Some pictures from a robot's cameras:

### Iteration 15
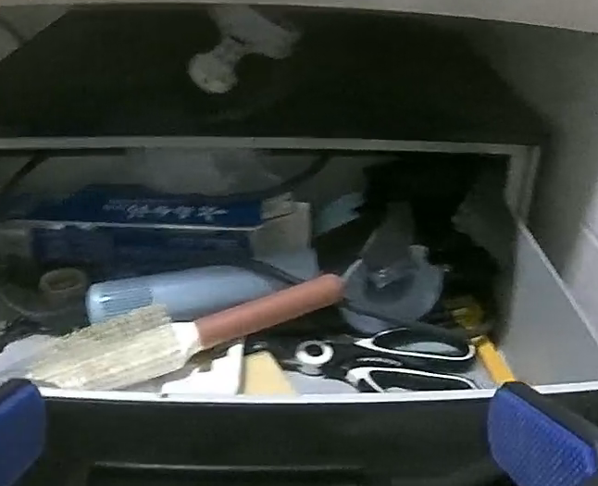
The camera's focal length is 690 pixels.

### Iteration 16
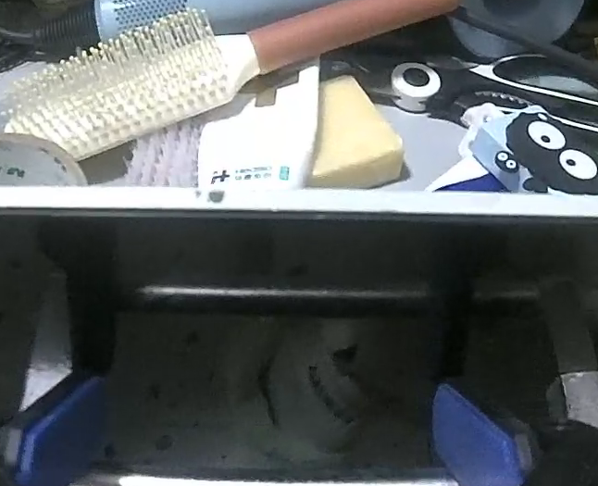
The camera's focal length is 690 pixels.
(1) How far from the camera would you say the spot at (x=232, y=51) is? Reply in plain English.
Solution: Estimated at 29.0 cm.
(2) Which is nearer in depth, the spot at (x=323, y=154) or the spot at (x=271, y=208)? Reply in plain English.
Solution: The spot at (x=271, y=208) sits closer.
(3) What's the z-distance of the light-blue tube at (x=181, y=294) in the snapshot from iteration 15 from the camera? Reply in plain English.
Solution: It's about 48.4 cm away.
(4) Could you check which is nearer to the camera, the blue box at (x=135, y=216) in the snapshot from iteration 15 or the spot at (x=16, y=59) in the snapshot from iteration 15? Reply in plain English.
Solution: The blue box at (x=135, y=216) in the snapshot from iteration 15 is closer to the camera.
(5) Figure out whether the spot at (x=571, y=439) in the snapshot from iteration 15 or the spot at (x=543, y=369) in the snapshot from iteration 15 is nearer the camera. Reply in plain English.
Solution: Going with the spot at (x=571, y=439) in the snapshot from iteration 15.
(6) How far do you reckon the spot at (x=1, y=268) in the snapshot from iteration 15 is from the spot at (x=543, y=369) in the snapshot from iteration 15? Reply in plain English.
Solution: I'd say 41.9 cm.
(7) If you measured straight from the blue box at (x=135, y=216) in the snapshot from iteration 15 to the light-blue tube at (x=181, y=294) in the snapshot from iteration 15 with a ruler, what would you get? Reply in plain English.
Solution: I'd say 8.9 cm.
